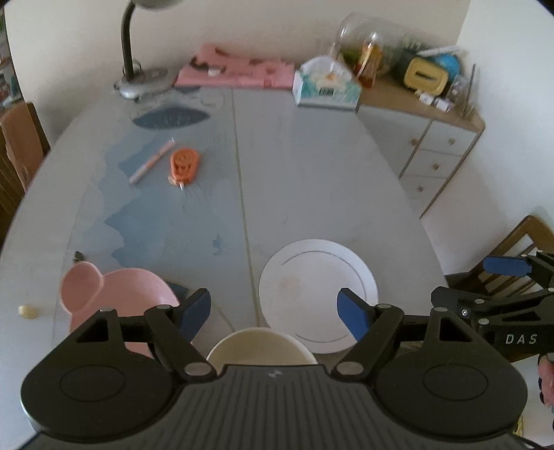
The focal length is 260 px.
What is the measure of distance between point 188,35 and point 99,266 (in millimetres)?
797

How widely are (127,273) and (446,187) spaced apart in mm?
1252

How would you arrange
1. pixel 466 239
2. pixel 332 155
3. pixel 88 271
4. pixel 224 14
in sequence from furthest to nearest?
pixel 466 239 → pixel 224 14 → pixel 332 155 → pixel 88 271

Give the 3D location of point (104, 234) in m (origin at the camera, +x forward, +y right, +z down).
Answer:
(0.337, -0.261, 0.006)

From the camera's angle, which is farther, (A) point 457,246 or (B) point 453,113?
(A) point 457,246

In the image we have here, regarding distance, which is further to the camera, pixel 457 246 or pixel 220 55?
pixel 457 246

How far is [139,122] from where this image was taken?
509 mm

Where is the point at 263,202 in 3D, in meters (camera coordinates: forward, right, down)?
(0.408, -0.017, -0.044)

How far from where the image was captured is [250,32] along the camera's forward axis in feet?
2.278

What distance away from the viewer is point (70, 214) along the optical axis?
347 millimetres

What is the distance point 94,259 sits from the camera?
1.024 feet

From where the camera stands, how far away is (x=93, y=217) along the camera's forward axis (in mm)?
351

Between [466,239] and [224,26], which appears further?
[466,239]

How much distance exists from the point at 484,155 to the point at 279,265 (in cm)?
100.2

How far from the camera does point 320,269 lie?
0.351 metres

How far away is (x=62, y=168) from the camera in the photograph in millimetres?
404

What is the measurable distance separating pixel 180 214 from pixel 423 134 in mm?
809

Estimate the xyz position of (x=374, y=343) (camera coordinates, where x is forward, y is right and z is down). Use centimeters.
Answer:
(7.0, 3.1, 3.5)

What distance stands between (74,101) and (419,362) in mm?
1213

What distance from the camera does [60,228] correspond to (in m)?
0.329

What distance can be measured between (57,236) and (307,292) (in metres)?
0.411

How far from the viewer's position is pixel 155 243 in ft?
1.124

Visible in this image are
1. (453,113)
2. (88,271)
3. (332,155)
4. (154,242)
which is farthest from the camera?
(453,113)
